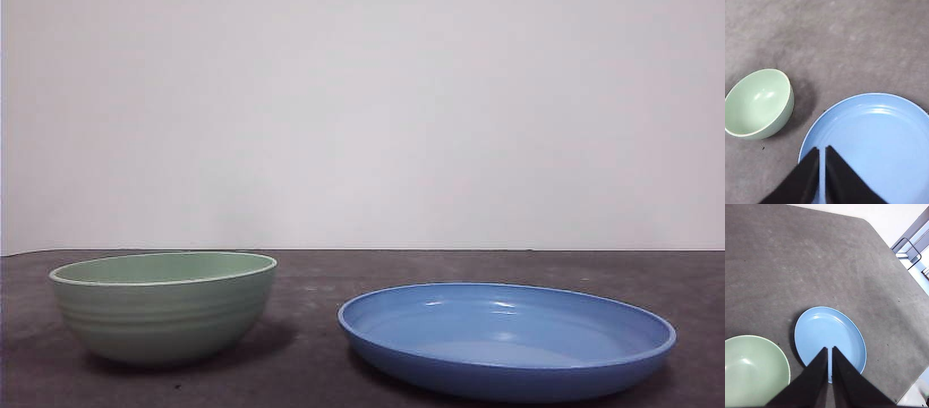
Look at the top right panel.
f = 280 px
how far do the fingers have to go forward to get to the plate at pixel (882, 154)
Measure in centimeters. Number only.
23.3

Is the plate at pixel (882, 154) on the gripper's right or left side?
right

